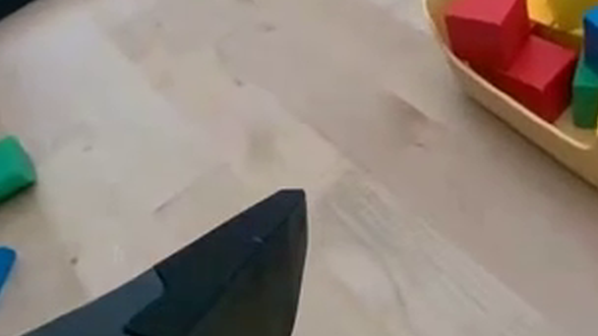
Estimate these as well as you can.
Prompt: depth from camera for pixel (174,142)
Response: approximately 39.8 cm

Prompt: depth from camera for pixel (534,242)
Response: approximately 27.4 cm

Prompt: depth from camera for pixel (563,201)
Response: approximately 28.1 cm

